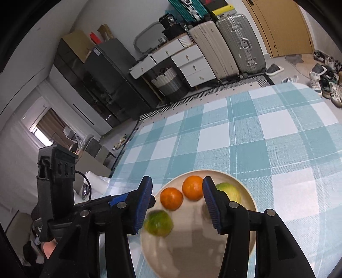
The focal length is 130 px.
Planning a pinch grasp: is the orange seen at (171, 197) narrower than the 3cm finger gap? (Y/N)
N.

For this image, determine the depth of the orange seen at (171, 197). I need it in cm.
21.8cm.

